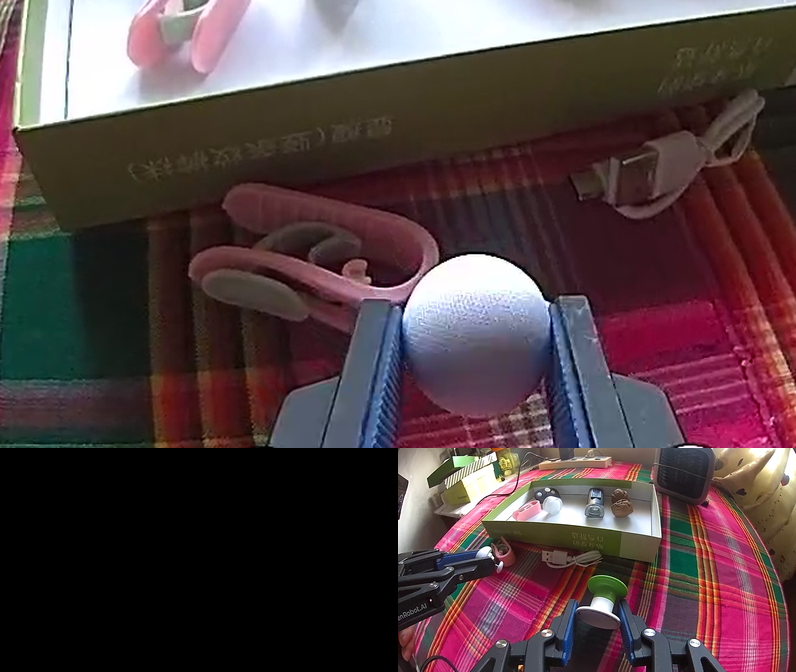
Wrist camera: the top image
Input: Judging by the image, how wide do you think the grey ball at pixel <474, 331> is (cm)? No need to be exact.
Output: I'd estimate 2 cm.
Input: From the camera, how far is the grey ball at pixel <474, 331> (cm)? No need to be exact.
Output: Looks like 11 cm.
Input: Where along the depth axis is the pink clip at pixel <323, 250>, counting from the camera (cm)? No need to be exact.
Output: Approximately 15 cm.
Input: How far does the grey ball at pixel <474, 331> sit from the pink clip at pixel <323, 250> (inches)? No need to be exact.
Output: Best guess: 2 in.
